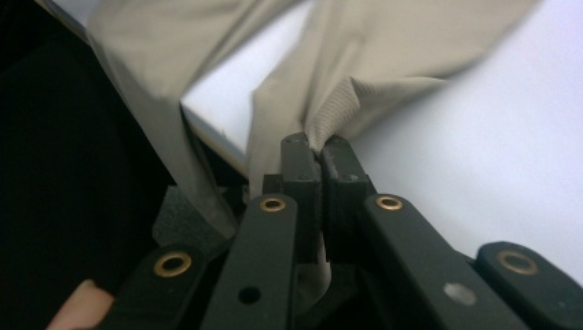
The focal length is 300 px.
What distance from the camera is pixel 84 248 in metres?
0.267

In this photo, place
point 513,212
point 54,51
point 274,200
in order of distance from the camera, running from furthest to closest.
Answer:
point 54,51, point 513,212, point 274,200

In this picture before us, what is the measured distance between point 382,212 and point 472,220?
0.107m

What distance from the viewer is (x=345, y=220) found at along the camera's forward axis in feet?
0.275

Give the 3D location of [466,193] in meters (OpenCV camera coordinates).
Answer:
(0.092, 0.015, 0.156)

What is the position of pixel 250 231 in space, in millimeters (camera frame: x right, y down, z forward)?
(-9, 15, 65)

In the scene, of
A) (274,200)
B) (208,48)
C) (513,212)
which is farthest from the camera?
(208,48)

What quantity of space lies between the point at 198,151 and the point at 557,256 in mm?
212

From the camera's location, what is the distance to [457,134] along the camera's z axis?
174 millimetres

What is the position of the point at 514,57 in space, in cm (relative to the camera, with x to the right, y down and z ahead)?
(15.1, -7.3, 20.0)

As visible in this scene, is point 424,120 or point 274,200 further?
point 424,120

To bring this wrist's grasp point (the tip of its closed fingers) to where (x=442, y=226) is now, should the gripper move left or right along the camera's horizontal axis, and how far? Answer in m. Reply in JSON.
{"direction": "right", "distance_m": 0.066}

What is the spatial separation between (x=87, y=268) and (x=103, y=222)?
0.139 ft

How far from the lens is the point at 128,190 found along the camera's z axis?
0.984 ft

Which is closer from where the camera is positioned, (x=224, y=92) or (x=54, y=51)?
(x=224, y=92)

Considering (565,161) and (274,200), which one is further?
(565,161)

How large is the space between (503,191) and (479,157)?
0.073ft

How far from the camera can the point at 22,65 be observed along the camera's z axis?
0.303 metres

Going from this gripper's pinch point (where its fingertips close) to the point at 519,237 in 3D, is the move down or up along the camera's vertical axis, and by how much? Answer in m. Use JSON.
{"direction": "down", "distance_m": 0.028}

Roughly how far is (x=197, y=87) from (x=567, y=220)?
0.217 metres

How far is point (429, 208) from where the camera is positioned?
152mm

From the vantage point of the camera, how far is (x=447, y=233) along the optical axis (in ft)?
0.472

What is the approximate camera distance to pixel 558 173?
0.156 metres

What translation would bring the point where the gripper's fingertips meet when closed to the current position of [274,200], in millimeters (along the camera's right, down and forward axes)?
(-13, 2, -36)

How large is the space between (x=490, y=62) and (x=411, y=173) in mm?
105

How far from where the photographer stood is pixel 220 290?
0.167ft

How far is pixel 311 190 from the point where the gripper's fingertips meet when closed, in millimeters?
29
